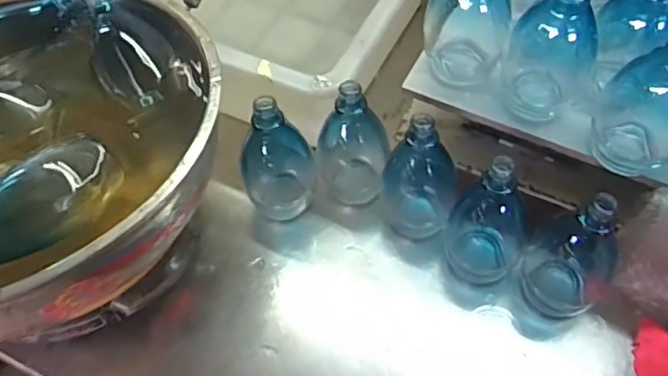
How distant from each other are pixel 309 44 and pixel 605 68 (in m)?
0.350

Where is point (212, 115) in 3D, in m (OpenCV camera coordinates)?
(-0.087, -0.055, 0.413)

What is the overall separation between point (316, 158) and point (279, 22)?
0.232 m

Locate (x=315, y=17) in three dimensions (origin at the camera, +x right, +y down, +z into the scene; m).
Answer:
(-0.022, -0.218, 0.696)

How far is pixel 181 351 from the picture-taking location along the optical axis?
524 millimetres

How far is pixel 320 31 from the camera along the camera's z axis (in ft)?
2.253

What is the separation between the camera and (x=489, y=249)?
542 mm

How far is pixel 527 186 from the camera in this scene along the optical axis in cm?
52.9

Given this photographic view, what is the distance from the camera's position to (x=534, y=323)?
51.8 centimetres

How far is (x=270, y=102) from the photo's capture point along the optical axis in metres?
0.490

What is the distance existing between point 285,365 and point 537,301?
23.8 cm

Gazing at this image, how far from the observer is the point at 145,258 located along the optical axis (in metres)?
0.409

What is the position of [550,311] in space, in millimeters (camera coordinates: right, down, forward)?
(203, 114, 512)

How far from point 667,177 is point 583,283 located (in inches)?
5.00

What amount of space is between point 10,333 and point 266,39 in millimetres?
433

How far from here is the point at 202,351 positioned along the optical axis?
52.3cm

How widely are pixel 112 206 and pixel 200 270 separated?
132 millimetres

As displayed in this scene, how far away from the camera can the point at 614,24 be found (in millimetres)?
451
